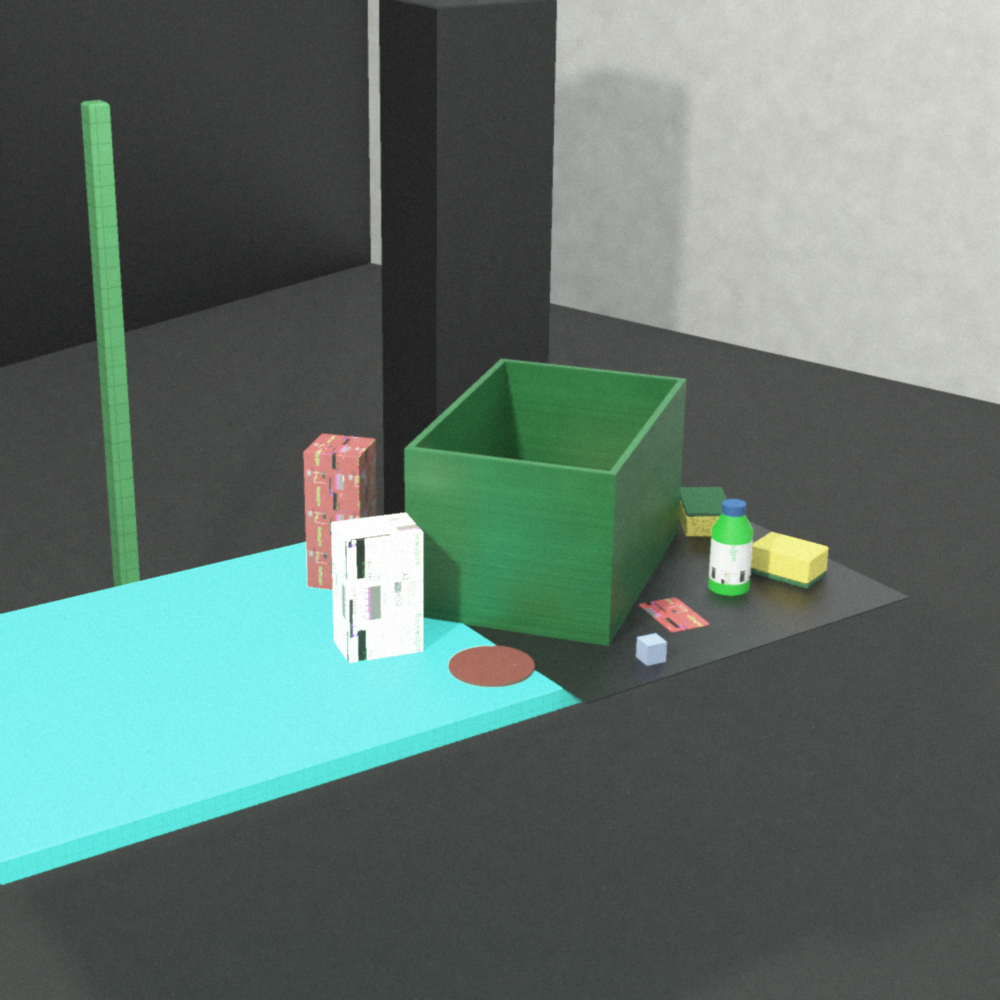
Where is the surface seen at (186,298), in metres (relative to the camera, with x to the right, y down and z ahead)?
(-1.043, -0.671, 6.227)

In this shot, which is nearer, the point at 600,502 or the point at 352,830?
the point at 600,502

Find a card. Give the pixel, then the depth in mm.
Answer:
[673, 614], 2328 mm

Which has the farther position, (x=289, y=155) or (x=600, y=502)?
(x=289, y=155)

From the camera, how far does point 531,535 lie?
222.5 cm

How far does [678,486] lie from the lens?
8.341 feet

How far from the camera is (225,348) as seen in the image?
5902 millimetres

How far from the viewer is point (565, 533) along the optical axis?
2.211m

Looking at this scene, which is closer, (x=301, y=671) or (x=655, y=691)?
(x=301, y=671)

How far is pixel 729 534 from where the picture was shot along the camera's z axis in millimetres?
2357

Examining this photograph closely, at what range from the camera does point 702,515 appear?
255.0 cm

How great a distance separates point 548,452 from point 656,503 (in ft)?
0.768

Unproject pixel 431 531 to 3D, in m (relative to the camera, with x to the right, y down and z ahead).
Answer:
(-0.083, 0.038, 2.265)

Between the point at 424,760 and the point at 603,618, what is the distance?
4.414ft

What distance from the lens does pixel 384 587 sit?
2.177 m

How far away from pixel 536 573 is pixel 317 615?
285mm

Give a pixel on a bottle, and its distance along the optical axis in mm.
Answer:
(731, 550), 2363 mm

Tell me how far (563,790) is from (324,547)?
3.922 ft

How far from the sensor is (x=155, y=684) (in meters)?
2.140
